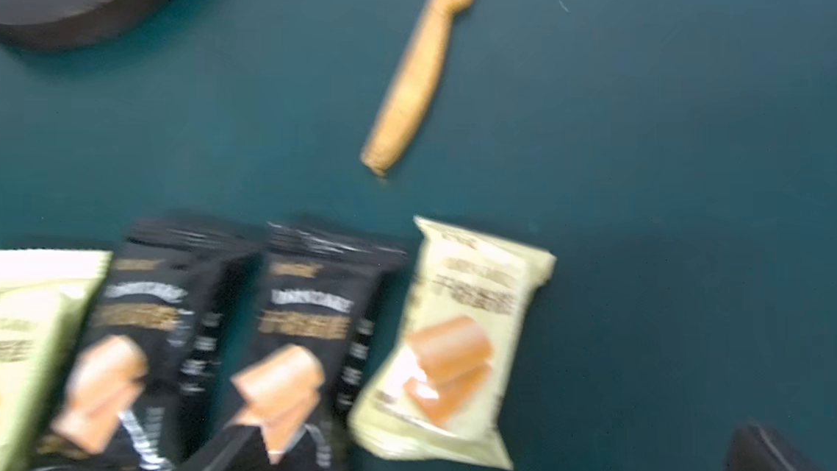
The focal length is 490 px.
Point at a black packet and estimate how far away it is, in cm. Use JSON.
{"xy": [125, 427], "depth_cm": 16.2}
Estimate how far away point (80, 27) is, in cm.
26.7
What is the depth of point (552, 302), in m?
0.204
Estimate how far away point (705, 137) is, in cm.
24.6
